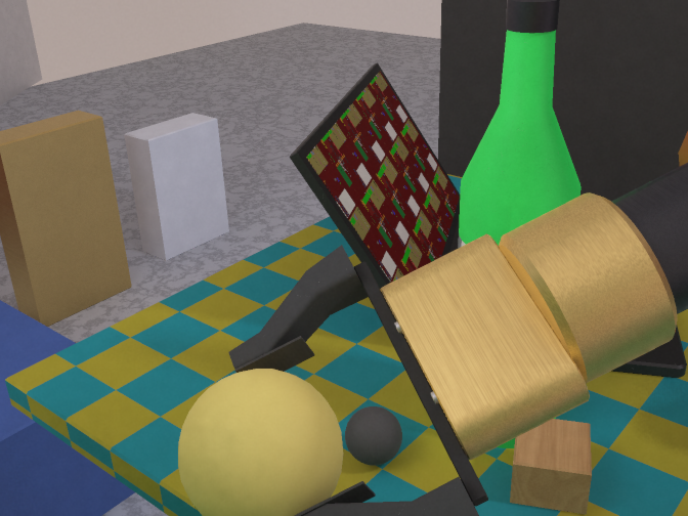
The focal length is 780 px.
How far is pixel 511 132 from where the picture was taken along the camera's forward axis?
47.5 centimetres

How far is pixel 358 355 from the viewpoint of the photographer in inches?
26.32

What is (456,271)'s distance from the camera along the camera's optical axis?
0.322 meters

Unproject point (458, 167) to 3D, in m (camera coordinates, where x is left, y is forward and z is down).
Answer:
(-0.161, 1.103, -0.127)

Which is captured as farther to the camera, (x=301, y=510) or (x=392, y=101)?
(x=392, y=101)

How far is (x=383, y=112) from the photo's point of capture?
2.723ft

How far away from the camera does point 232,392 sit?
0.301m

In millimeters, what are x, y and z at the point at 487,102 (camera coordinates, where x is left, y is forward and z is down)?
(-190, 1035, -205)

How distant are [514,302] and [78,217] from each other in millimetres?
2041

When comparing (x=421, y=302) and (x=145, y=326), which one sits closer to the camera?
(x=421, y=302)

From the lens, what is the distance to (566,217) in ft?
0.988

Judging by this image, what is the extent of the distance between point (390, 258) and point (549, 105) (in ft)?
0.783

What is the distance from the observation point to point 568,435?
514mm

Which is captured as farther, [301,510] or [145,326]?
[145,326]

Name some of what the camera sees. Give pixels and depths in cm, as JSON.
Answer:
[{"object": "block", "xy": [553, 467], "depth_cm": 48.8}, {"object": "ball", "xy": [373, 435], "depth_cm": 52.4}]

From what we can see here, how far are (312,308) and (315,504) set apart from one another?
0.082 m

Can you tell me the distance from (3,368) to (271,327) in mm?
1338

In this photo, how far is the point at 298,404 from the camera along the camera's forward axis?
30.0 cm
